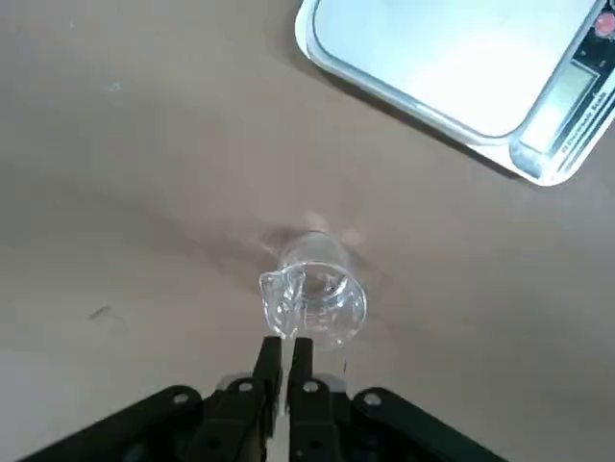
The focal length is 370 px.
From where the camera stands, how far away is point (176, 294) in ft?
0.961

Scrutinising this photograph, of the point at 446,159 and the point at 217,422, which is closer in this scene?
the point at 217,422

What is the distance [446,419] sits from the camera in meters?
0.320

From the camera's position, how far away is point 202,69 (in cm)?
24.9

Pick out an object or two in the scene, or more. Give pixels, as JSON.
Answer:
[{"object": "small beaker", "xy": [314, 295]}]

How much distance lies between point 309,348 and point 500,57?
195 mm

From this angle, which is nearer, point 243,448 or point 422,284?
point 243,448

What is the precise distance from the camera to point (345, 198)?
0.886ft

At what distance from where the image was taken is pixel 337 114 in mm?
254

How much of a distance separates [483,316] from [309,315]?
0.469 ft

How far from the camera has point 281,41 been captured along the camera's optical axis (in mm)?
243

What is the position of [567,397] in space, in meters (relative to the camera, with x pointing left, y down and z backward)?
(-0.218, 0.136, -0.311)

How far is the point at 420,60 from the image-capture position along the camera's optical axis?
213mm

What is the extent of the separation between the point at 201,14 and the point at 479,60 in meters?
0.175

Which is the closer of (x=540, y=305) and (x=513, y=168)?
(x=513, y=168)

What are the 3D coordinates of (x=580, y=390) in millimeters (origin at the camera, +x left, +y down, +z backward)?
(-227, 129, -309)

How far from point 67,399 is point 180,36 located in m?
0.312

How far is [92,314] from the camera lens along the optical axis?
29.9 cm
